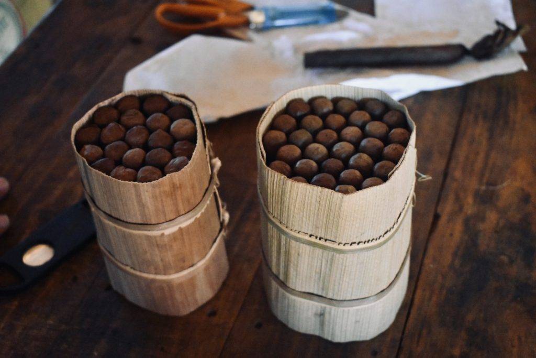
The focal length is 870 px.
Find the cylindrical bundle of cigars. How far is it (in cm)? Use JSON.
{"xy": [336, 209], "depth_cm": 55.6}
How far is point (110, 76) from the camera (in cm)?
82.6
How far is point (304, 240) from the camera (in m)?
0.584
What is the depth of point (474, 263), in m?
0.676
